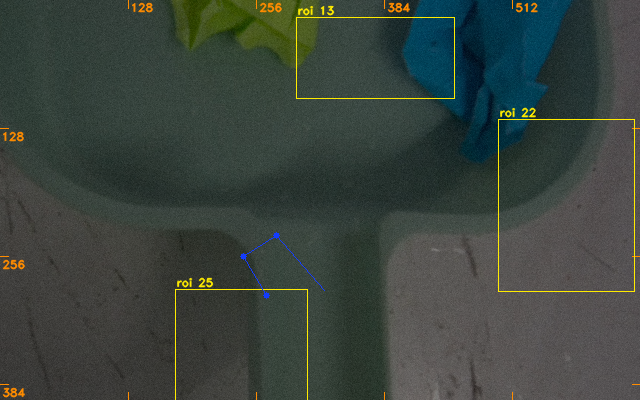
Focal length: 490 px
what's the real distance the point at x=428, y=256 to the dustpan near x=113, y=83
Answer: Approximately 3.7 in.
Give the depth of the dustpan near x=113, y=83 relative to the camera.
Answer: Around 4.7 in.
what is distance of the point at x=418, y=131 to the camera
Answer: Roughly 5.6 in from the viewpoint.
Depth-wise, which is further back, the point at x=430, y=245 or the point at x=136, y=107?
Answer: That would be the point at x=430, y=245.
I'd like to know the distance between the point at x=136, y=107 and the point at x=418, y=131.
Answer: Somewhere around 2.9 in.
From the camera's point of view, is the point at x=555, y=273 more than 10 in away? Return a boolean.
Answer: false
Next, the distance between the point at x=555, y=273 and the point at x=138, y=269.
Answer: It's about 4.6 in.
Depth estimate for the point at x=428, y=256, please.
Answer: Around 5.7 in.
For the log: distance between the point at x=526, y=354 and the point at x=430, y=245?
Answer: 1.6 in or so.
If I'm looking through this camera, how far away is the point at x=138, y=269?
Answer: Around 4.7 in.
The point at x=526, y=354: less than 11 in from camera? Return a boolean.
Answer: true
